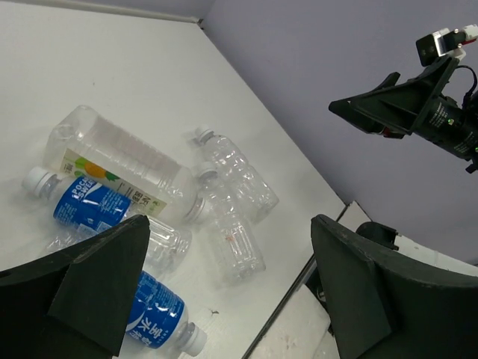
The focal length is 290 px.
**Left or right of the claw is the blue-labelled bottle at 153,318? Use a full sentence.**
To bring the tool in line with the blue-labelled bottle at 153,318, nudge it left.

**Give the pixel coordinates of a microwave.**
I don't see a microwave.

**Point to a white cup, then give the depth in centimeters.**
This image doesn't seem to have a white cup in it.

